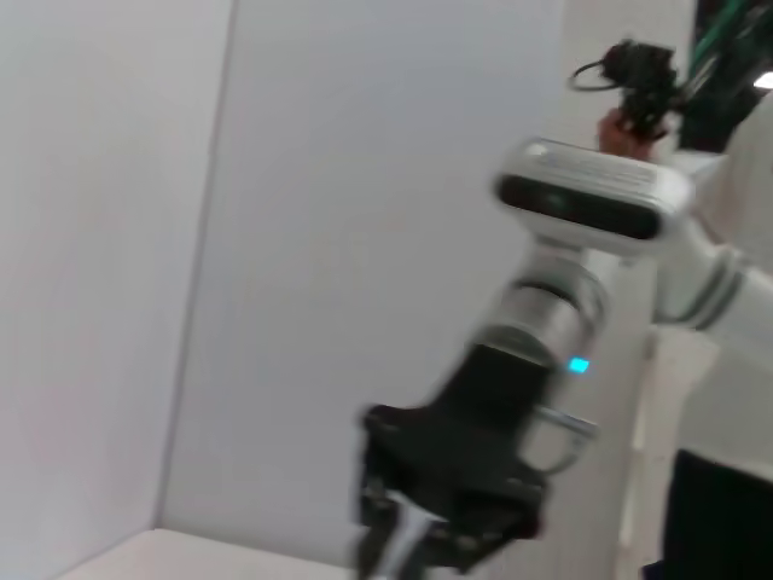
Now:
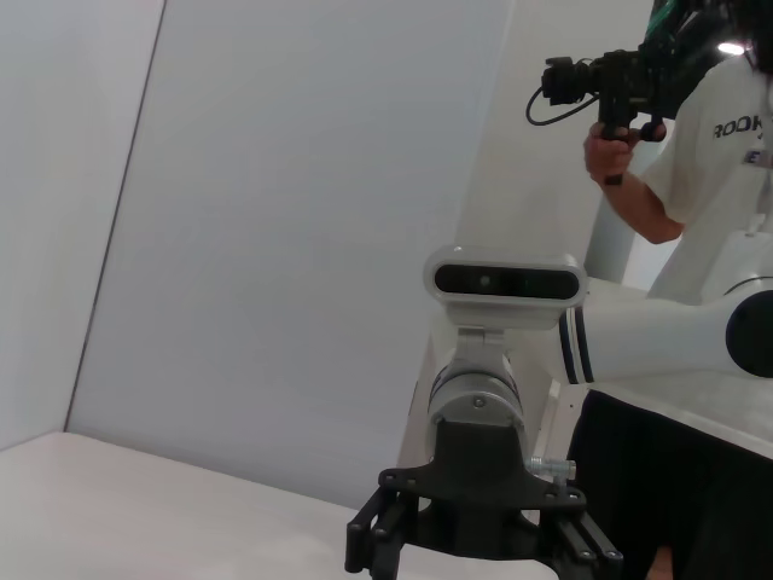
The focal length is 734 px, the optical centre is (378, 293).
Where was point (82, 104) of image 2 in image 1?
[153, 212]
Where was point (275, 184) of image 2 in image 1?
[339, 268]
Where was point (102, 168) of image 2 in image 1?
[173, 269]
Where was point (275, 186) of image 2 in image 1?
[339, 270]
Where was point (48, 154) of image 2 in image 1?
[125, 263]
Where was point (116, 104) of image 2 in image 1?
[183, 207]
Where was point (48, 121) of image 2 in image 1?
[123, 232]
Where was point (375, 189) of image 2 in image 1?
[436, 264]
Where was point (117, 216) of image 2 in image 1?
[190, 313]
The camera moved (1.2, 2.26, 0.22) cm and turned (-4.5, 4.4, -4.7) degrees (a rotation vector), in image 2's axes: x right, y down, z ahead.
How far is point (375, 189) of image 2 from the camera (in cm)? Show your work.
In image 1: (436, 264)
Lens distortion: small
Corrected for the turn = (436, 264) rotated by (4.5, -4.4, 4.7) degrees = (384, 209)
Shift in y = 209 - 189 = 20 px
Pixels from centre = 209 - 293 = -84 px
Depth = (focal length * move down - pixels from centre * move ahead) / shift = (734 * 2.26 - (-84) * 0.22) / 20 = (1658.84 - (-18.48)) / 20 = 1677.32 / 20 = 83.9 cm
